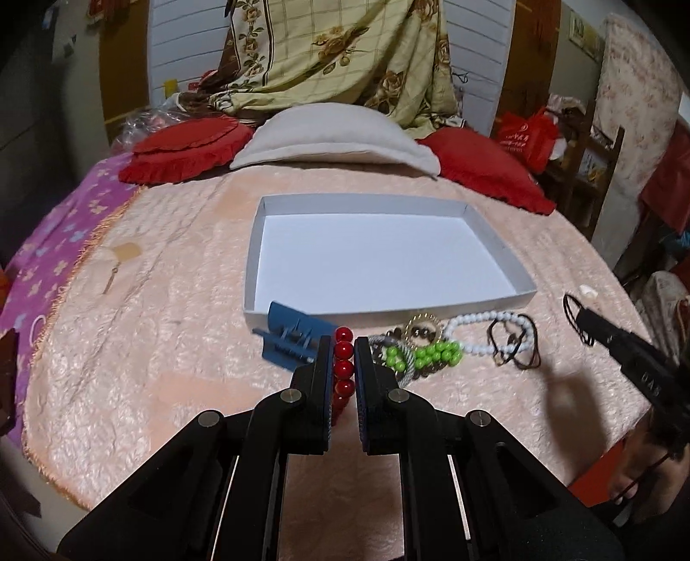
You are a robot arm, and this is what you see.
Assess if pixel [469, 295] is at a larger distance from the camera than pixel [223, 341]. -> yes
Pixel [523, 402] to pixel [469, 295], how far? Tell me briefly. -> approx 0.142 meters
If I drew a straight line from pixel [257, 306] to pixel [149, 326], how long would it be? Tell me briefly. -> ~0.121 meters
Judging from the image, how far is pixel [183, 325] from pixel [464, 308]? Tell me briefly. -> It comes to 0.284 meters.
What is the distance between the camera and pixel [149, 326]? Tell me briefly. -> That's 0.220 meters.
